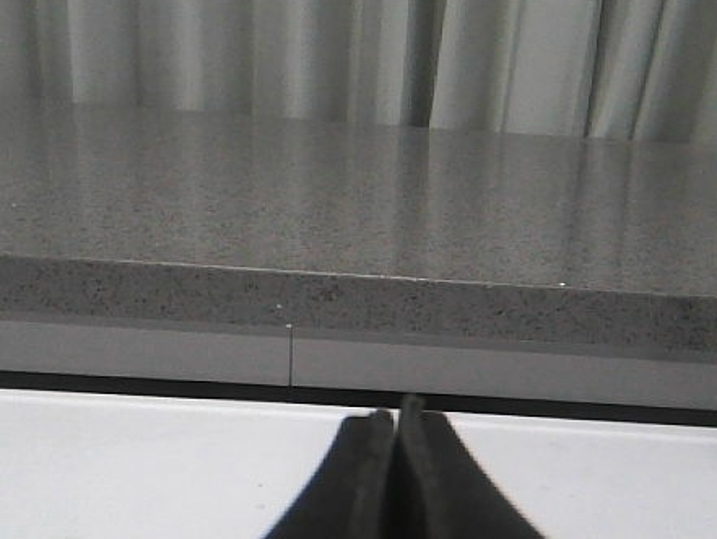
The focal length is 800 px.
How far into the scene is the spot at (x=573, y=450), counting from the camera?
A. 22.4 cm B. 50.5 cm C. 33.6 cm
B
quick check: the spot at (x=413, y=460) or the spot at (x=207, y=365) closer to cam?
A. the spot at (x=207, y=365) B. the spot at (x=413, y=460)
B
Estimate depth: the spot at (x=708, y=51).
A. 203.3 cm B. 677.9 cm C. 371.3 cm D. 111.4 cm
D
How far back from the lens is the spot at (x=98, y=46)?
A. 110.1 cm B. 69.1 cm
A
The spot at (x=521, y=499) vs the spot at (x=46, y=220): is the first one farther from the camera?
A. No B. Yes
A
